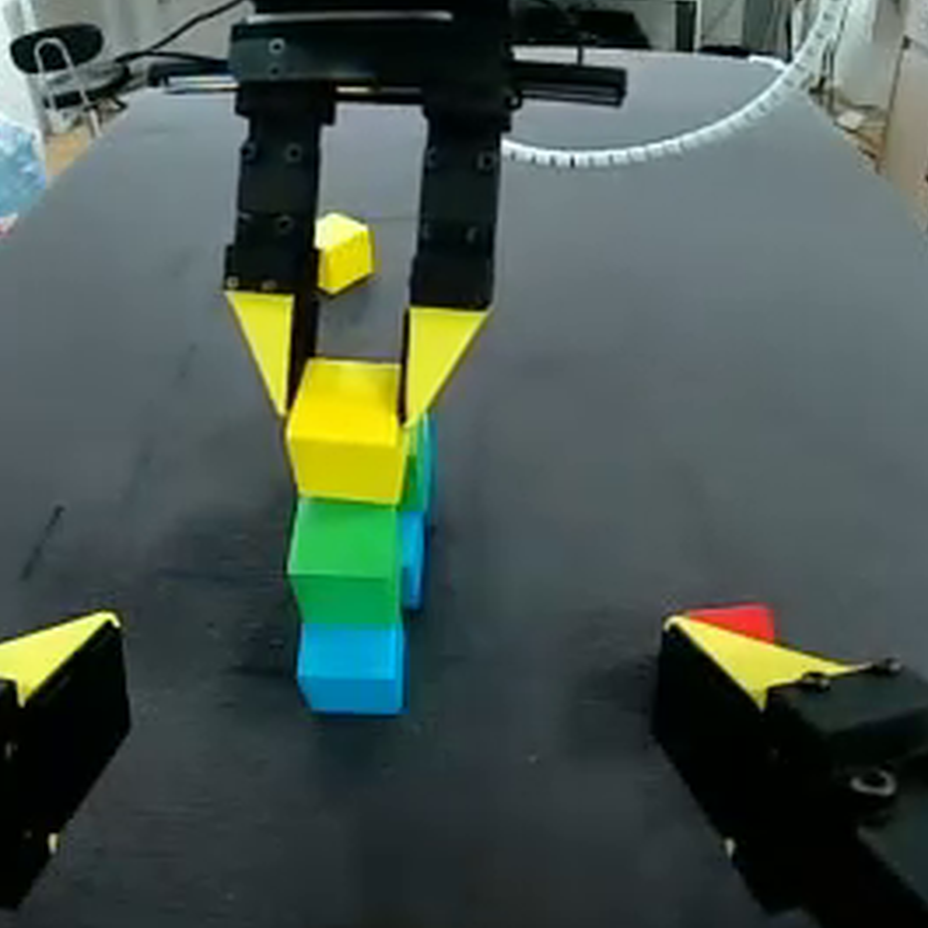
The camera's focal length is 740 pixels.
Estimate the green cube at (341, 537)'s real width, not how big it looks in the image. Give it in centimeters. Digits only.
3.2
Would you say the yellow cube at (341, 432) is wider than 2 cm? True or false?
true
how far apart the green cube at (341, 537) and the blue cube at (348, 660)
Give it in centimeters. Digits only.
3.9
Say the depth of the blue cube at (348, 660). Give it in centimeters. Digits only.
21.1
